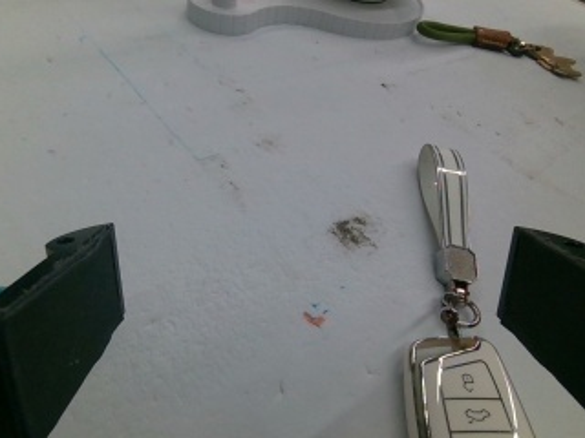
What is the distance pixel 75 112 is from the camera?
0.215 meters

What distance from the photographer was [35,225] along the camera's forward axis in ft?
0.536

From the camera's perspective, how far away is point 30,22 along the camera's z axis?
26.5cm

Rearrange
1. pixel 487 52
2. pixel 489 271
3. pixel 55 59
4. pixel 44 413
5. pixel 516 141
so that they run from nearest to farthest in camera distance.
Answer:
pixel 44 413
pixel 489 271
pixel 55 59
pixel 516 141
pixel 487 52

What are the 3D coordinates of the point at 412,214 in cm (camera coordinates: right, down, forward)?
(6.4, -0.2, 21.8)

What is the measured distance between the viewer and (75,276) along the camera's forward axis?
7.0 centimetres

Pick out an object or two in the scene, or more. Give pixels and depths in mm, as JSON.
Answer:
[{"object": "car key", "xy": [461, 387], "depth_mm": 141}]

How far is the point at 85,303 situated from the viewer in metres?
0.073

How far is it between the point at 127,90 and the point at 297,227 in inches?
5.51

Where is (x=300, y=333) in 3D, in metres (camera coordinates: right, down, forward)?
(0.003, 0.046, 0.159)

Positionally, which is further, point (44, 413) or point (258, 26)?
point (258, 26)

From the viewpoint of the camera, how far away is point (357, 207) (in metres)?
0.212

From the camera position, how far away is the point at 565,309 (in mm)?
83

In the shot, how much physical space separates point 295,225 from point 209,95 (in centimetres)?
11.3

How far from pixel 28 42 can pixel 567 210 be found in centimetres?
35.9

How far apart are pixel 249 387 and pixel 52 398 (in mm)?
88

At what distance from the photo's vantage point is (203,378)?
0.139 m

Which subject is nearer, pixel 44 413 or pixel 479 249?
pixel 44 413
